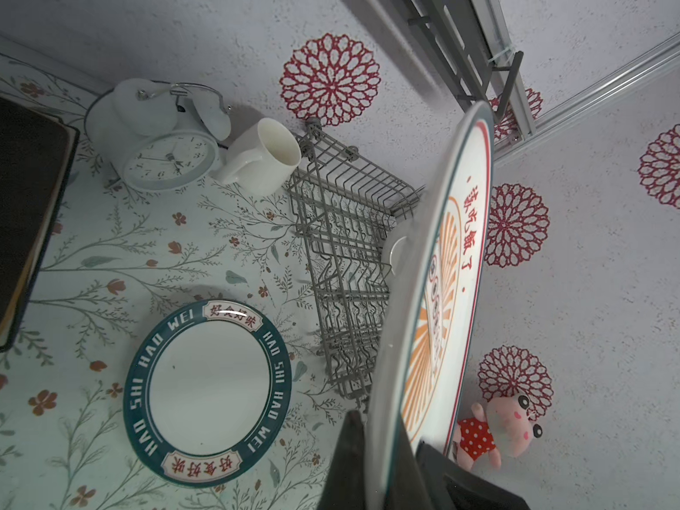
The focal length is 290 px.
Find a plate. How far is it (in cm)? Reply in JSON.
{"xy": [207, 384], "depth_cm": 32.1}
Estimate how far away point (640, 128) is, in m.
0.613
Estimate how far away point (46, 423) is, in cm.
23.0
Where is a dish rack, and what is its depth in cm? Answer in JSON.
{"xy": [349, 200], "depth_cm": 68.2}
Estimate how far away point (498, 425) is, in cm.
64.8
